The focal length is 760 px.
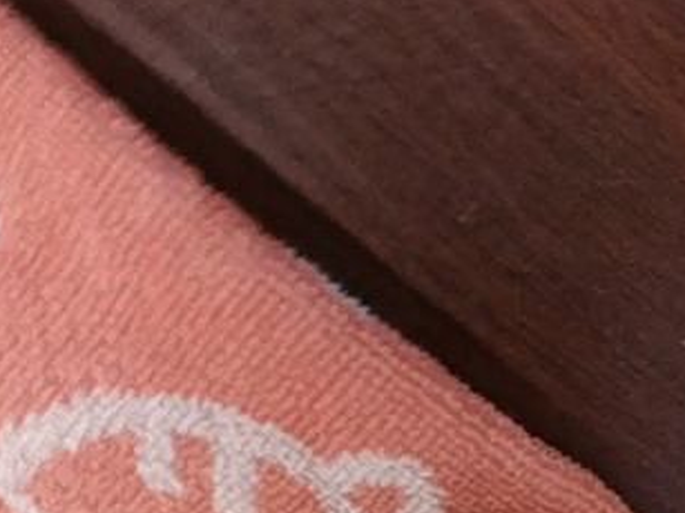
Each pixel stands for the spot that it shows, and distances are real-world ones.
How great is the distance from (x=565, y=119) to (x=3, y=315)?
0.073 meters

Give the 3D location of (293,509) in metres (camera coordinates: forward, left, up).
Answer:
(0.091, 0.007, -0.032)

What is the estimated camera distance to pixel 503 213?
0.290ft

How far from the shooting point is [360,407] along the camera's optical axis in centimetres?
8.9

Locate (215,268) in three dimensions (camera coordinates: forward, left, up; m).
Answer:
(0.087, 0.015, -0.001)

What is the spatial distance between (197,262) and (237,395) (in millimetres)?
16

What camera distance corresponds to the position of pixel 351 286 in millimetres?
92

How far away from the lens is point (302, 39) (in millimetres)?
86

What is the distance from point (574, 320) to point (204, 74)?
54 millimetres

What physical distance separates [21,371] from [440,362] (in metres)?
0.053

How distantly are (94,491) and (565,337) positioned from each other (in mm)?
64

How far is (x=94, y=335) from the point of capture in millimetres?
88

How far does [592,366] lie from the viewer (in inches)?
3.62

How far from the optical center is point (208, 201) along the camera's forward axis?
88 millimetres

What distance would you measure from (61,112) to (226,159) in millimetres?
21

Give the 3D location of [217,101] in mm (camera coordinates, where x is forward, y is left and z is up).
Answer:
(88, 15, 18)

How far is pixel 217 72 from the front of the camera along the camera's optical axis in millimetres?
87

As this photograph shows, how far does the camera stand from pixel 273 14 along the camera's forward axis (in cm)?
8.5
